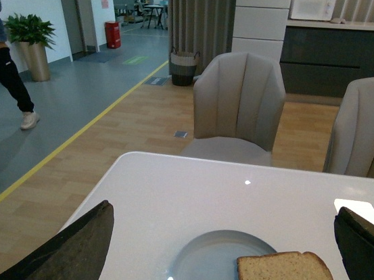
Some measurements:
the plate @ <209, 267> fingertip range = 0.420 metres
